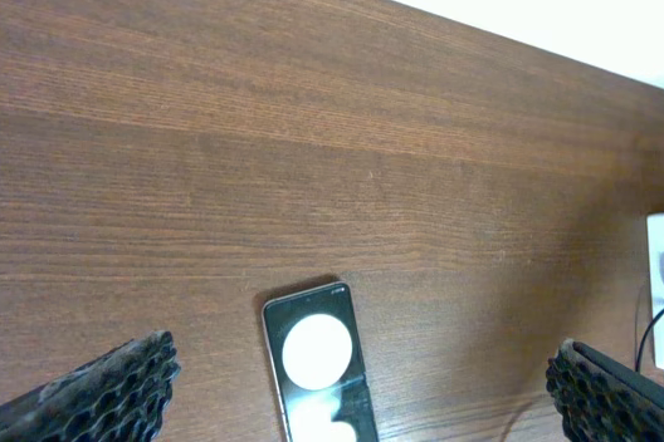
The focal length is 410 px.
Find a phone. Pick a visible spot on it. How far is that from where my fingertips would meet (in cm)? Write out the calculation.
Where the fingertips would meet: pixel (367, 361), depth ≈ 9.5 cm
Phone: pixel (308, 318), depth ≈ 31.4 cm
Ahead = object depth − fingertip depth = 31.4 − 9.5 = 21.9 cm
Right of the fingertips ≈ -4.8 cm
Down from the fingertips ≈ 4.4 cm
Total distance = √(ahead² + right² + down²) = √(21.9² + (-4.8)² + 4.4²) = 22.8 cm
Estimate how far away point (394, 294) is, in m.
0.359
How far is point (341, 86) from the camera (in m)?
0.352
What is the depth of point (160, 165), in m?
0.281
